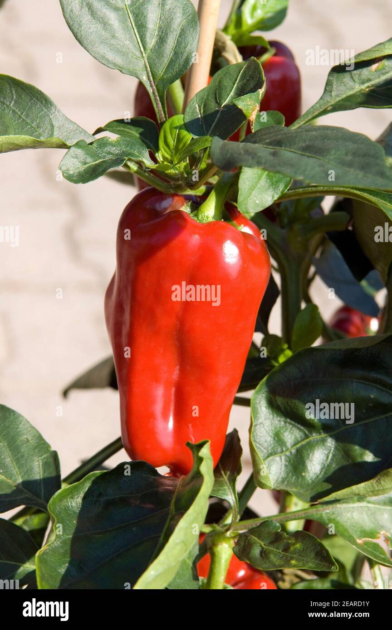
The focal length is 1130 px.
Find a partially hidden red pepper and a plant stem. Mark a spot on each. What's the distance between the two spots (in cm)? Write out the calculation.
Partially hidden red pepper: at (181, 326), depth ≈ 47.8 cm
Plant stem: at (79, 472), depth ≈ 54.8 cm
Gap in the image plane ≈ 8.8 cm
Depth gap = 54.8 - 47.8 = 7.0 cm
Straight-line distance = √(gap in the image plane² + depth gap²) = √(8.8² + 7.0²) = 11.2 cm
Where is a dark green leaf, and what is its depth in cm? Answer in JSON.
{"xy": [182, 521], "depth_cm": 40.7}
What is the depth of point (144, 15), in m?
0.47
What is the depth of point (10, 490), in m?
0.52
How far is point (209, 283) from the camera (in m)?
0.47
